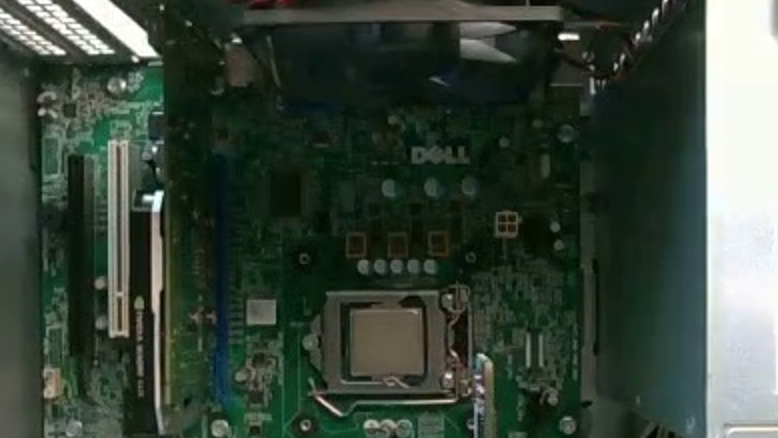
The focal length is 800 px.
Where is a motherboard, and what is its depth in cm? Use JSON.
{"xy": [279, 287], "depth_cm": 35.8}
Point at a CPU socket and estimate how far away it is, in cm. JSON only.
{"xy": [381, 343], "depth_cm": 35.3}
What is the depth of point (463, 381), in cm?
35.6
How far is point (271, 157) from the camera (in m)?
0.36
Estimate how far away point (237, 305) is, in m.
0.36
